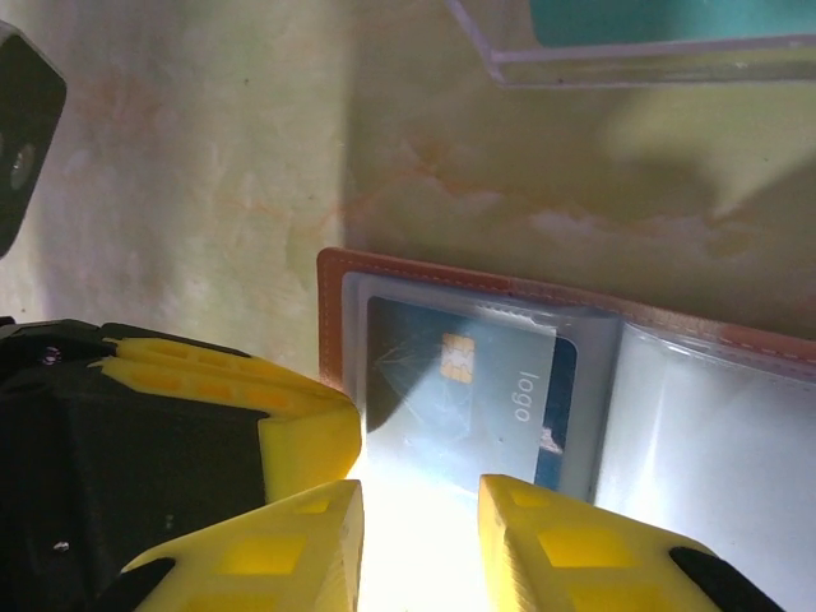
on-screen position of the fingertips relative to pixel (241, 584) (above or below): above
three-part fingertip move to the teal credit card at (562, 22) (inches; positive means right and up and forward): +1.0, +3.2, +1.2
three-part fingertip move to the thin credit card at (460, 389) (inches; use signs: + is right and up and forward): +0.4, +0.2, +1.1
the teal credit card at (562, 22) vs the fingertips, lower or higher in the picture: higher
